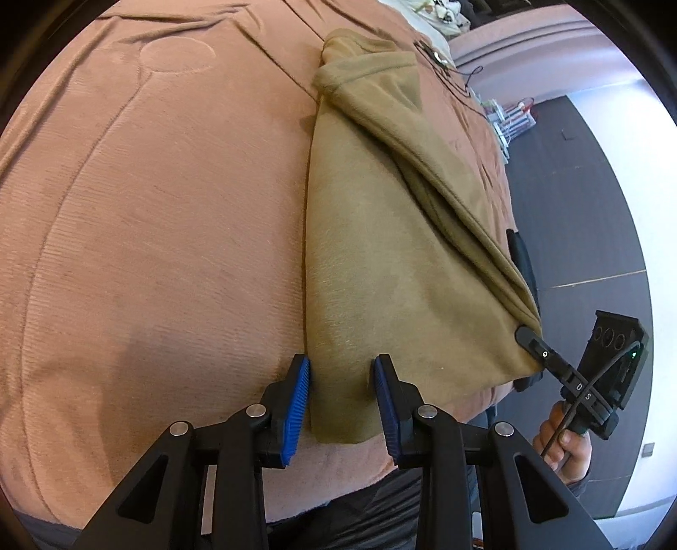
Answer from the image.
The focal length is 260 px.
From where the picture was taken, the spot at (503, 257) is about 7 inches away.
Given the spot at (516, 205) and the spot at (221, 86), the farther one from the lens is the spot at (516, 205).
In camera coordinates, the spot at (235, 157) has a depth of 4 inches.
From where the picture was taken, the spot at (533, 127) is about 44 inches away.
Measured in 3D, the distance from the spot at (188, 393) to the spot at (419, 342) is 5 inches.
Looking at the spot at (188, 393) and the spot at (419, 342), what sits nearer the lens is the spot at (188, 393).
